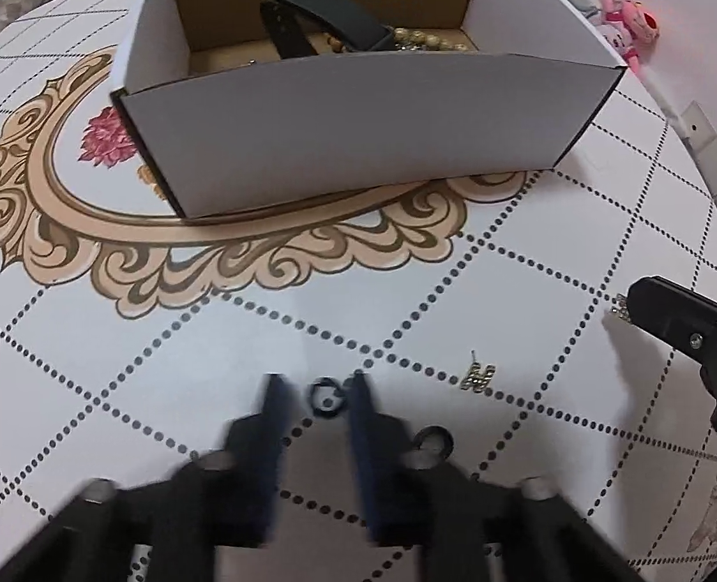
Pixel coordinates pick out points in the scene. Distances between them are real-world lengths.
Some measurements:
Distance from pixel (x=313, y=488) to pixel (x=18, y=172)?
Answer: The distance is about 8.2 in.
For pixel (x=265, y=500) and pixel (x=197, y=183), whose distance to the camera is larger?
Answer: Pixel (x=197, y=183).
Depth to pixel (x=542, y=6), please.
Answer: 5.1 in.
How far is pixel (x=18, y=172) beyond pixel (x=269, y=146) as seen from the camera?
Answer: Estimated 1.1 in.
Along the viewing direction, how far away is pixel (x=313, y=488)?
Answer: Estimated at 4.5 in.
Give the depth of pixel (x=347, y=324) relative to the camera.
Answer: Somewhere near 5.3 in.
